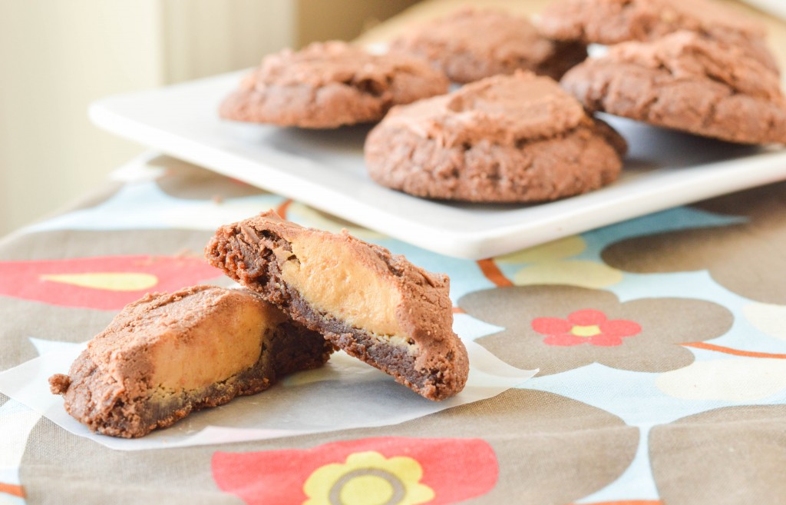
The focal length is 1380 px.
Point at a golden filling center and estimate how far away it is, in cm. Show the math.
Location: (342, 285)
Edge pixels: (279, 250), (404, 337)
Apparent size = sqrt((404 - 279)**2 + (337 - 250)**2) = 152 px
True size ~ 3.4 cm
Distance from the camera = focal length * true size / apparent size = 1380 * 3.4 / 152 = 30.9 cm
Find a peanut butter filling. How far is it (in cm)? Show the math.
Location: (210, 347)
Edge pixels: (151, 379), (280, 316)
Apparent size = sqrt((280 - 151)**2 + (379 - 316)**2) = 144 px
True size ~ 3.2 cm
Distance from the camera = focal length * true size / apparent size = 1380 * 3.2 / 144 = 30.7 cm
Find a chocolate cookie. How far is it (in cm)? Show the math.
Location: (184, 359)
Edge pixels: (52, 392), (321, 335)
Apparent size = sqrt((321 - 52)**2 + (392 - 335)**2) = 275 px
True size ~ 6.1 cm
Distance from the camera = focal length * true size / apparent size = 1380 * 6.1 / 275 = 30.6 cm
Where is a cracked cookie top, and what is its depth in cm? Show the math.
Location: (331, 87)
Edge pixels: (224, 101), (444, 75)
Apparent size = sqrt((444 - 224)**2 + (101 - 75)**2) = 222 px
True size ~ 7.5 cm
Distance from the camera = focal length * true size / apparent size = 1380 * 7.5 / 222 = 46.6 cm
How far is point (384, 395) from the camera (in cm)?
31.2
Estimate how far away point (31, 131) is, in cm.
62.0
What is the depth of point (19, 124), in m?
0.614
